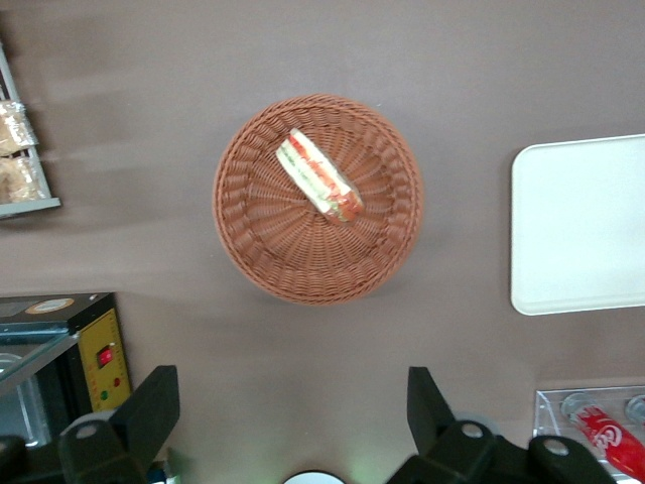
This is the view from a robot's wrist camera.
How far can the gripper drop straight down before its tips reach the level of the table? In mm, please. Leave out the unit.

452

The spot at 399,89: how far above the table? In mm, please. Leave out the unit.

0

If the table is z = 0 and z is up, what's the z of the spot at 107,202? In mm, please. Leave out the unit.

0

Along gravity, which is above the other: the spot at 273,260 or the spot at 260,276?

spot at 260,276

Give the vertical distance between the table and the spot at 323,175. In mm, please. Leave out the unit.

107

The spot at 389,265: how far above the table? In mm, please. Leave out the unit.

52

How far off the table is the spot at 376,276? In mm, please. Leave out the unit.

49

